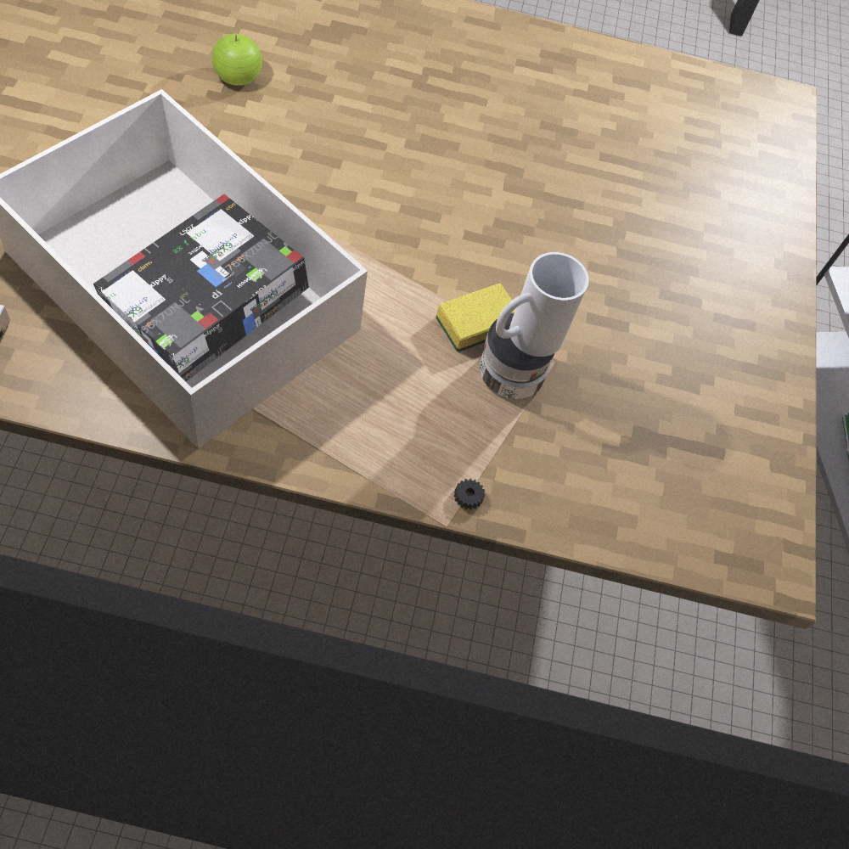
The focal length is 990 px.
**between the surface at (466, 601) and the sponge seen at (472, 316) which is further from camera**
the surface at (466, 601)

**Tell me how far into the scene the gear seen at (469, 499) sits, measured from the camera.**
~45 in

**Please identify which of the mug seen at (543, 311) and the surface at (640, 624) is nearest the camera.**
the mug seen at (543, 311)

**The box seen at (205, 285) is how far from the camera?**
~46 in

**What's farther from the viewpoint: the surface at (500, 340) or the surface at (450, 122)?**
the surface at (450, 122)

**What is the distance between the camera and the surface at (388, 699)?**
~25 in

